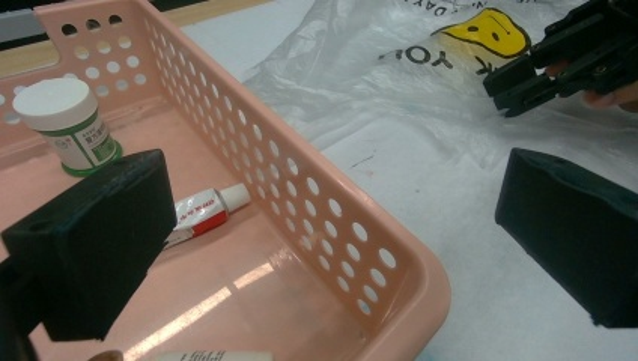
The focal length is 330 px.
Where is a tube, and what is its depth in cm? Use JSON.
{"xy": [205, 209], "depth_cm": 19.4}
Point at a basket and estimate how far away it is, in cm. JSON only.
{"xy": [309, 282], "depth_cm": 18.7}
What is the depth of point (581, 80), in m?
0.244
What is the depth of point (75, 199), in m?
0.059
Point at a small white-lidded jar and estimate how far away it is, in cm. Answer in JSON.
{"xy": [56, 103], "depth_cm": 19.5}
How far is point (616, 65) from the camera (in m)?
0.230
